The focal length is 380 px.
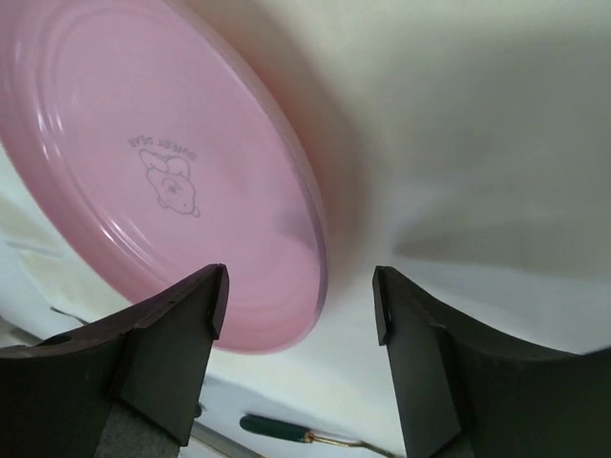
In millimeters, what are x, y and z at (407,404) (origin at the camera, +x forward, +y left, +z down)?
(105, -26, 50)

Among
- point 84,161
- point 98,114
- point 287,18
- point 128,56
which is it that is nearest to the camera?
point 287,18

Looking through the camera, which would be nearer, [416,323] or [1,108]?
[416,323]

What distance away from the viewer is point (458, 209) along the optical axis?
0.426 ft

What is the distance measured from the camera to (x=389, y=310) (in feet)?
0.423

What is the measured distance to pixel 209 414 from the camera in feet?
1.309

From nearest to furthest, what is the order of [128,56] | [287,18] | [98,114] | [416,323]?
[416,323] < [287,18] < [128,56] < [98,114]

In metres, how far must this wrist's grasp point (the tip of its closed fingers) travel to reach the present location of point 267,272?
0.049

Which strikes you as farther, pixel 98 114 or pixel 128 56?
pixel 98 114

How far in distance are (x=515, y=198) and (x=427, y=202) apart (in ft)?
0.092

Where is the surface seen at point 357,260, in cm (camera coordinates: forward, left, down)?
(16.5, -1.9, 1.5)

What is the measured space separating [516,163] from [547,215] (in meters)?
0.020

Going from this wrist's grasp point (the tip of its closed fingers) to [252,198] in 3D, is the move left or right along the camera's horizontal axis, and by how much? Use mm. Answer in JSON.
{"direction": "left", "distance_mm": 22}

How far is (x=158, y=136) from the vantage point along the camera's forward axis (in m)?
0.175

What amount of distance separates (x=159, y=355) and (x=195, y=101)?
0.332ft

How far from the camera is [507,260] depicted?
0.432 ft

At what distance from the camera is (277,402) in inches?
11.61

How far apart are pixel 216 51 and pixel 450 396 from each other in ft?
0.397

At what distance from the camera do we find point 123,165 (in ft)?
0.666

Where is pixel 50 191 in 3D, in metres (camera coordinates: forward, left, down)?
(0.230, 0.164, -0.022)

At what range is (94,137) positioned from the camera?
7.91 inches

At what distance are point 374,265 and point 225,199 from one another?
76 millimetres

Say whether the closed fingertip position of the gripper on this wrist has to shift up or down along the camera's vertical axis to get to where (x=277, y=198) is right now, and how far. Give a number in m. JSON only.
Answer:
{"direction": "up", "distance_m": 0.031}

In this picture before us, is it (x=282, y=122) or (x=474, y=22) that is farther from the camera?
(x=282, y=122)

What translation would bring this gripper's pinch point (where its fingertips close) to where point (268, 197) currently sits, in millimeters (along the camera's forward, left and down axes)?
(14, 14, -31)

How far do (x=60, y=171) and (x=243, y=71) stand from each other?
16.5 cm

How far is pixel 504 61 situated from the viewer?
3.89 inches
